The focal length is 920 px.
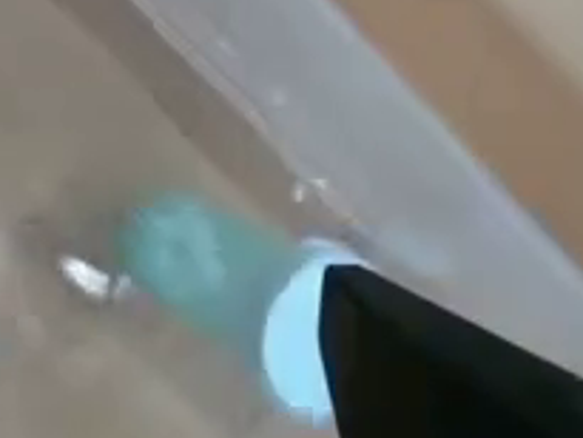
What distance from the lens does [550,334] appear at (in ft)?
0.817

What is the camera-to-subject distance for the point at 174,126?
0.666ft

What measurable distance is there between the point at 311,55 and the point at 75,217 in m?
0.064

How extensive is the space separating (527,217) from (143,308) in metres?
0.095

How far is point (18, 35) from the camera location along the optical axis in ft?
0.611

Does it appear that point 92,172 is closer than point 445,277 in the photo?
Yes

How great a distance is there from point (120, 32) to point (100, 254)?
5.0 cm

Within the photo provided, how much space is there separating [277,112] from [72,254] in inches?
2.21

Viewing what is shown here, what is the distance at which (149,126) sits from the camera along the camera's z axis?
0.660 ft

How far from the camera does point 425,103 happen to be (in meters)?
0.222

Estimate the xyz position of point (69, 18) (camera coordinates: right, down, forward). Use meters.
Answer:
(-0.047, -0.043, 0.189)

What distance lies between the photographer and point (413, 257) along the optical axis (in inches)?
9.11

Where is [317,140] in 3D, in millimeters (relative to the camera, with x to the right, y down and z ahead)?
(5, -18, 215)

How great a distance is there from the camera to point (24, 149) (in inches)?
7.60

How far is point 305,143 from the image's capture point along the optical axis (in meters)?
0.214

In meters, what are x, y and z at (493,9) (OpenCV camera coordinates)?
(0.044, -0.048, 0.221)

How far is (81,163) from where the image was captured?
198 millimetres

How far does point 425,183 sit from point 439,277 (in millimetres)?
24

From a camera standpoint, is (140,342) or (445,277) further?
(445,277)
